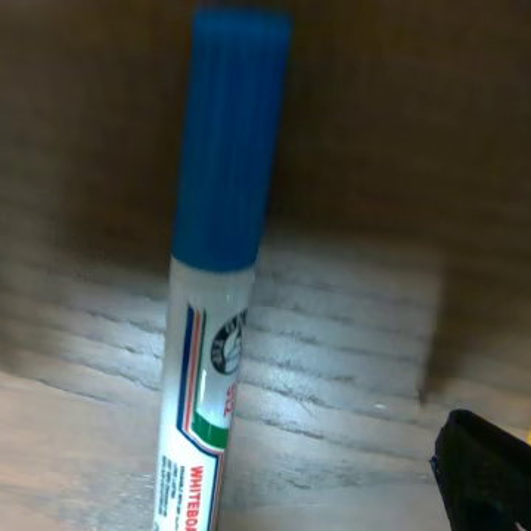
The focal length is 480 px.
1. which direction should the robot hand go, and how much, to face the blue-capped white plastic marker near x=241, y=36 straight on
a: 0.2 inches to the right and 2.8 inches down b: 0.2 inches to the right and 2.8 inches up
b
